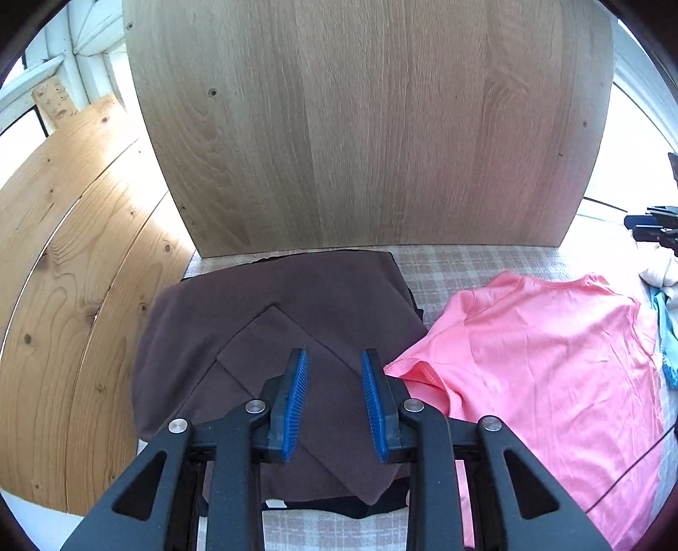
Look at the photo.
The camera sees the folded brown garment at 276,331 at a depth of 196 millimeters.
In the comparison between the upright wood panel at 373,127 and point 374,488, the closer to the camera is point 374,488.
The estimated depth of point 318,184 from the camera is 266 millimeters.
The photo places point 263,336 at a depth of 195 millimeters.
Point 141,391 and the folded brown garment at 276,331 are 140 millimeters apart.
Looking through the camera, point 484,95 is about 174 millimeters away.
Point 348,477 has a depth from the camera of 133 millimeters.
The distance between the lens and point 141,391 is 168 millimeters.
